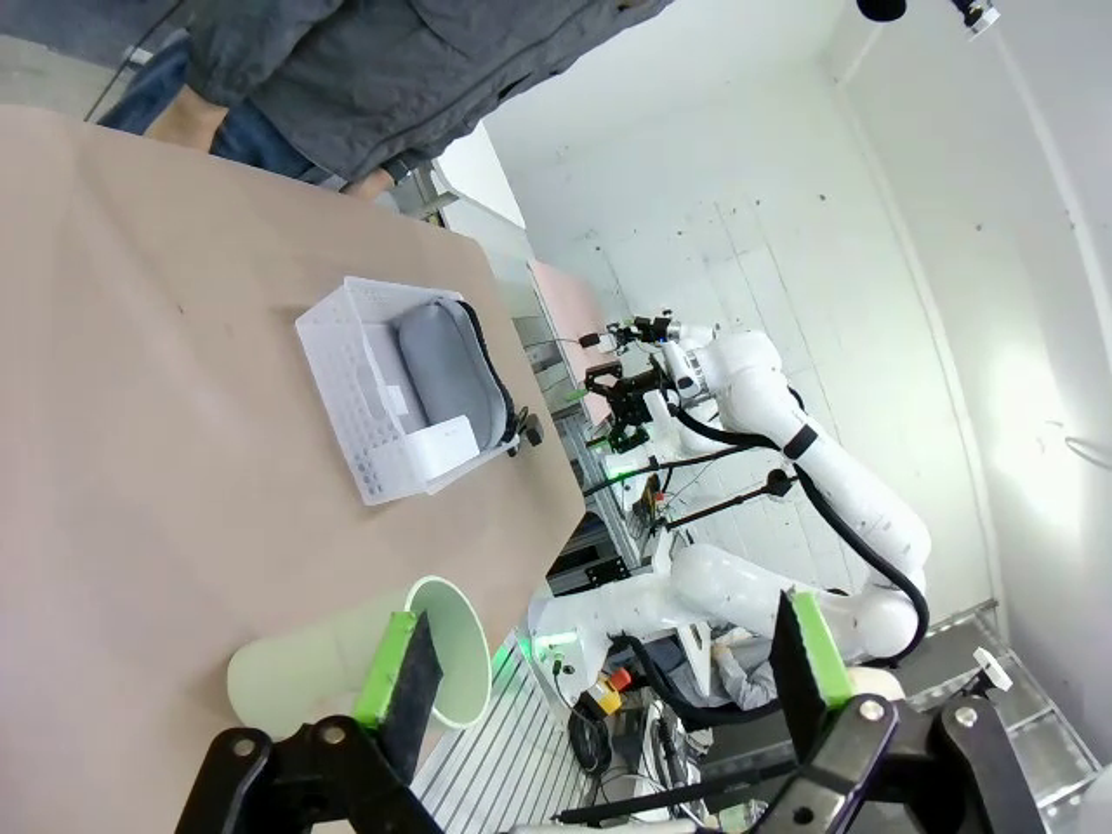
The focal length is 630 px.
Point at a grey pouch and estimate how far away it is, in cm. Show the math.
Pixel: (435, 357)
Endpoints: (423, 304), (486, 450)
Size in the image = sqrt((486 - 423)^2 + (450 - 304)^2) = 159 px
Actual size ≈ 18.8 cm
Depth = focal length * actual size / size in the image = 630 * 18.8 / 159 = 74.5 cm
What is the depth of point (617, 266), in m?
3.307
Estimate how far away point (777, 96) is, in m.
2.867
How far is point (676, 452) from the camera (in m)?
2.203
